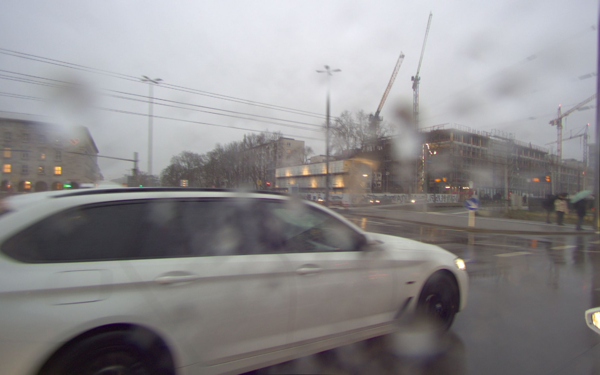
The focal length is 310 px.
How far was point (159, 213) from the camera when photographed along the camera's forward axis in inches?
85.4

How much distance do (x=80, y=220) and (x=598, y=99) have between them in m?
21.1

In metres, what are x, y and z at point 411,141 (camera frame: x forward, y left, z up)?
(71.75, -25.54, 10.93)

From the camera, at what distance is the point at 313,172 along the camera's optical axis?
69890 mm

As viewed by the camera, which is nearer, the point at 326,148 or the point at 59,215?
the point at 59,215

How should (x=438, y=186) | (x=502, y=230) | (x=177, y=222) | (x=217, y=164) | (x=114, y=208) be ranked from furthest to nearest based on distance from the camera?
(x=217, y=164), (x=438, y=186), (x=502, y=230), (x=177, y=222), (x=114, y=208)

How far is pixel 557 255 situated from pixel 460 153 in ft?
29.5

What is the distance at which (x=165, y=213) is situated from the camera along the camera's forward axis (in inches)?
87.3

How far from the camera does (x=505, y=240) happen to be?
13069 millimetres

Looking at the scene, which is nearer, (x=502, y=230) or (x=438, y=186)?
(x=502, y=230)

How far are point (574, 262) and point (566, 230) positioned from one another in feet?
10.6

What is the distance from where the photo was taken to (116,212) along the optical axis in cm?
201

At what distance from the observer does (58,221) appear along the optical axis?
1934 mm

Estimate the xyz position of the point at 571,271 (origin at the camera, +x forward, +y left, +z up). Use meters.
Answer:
(14.67, -12.84, -3.72)

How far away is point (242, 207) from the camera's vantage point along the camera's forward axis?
2383mm

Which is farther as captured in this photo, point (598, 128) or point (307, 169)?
point (307, 169)

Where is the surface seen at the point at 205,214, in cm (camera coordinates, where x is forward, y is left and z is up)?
(227, 72, -17)

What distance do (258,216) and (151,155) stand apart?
36785 mm

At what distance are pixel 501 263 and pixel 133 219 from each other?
14.8 m

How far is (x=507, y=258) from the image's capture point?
12.9 meters

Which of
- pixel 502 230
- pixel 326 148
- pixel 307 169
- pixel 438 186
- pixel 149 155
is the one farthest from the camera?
pixel 307 169

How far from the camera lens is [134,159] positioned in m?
39.7

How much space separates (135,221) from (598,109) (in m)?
20.6
